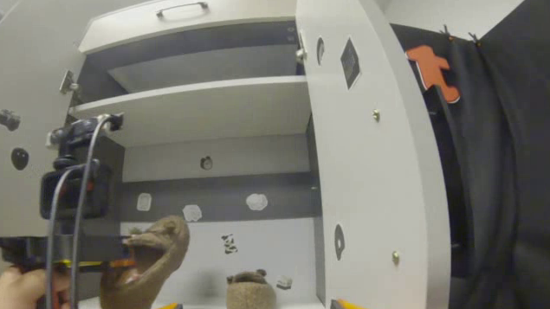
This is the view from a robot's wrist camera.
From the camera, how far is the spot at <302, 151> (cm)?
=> Maybe 69.8 cm.
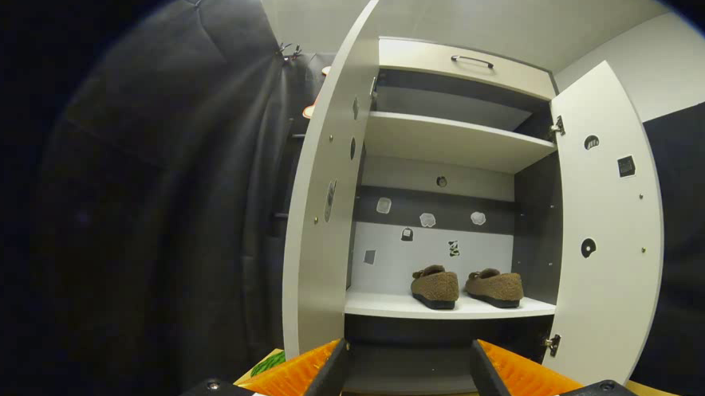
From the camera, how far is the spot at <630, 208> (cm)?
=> Maybe 21.3 cm.
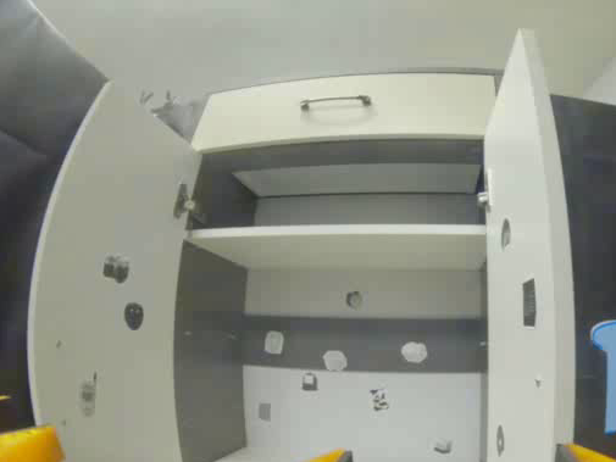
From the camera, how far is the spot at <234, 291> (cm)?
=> Maybe 80.9 cm.
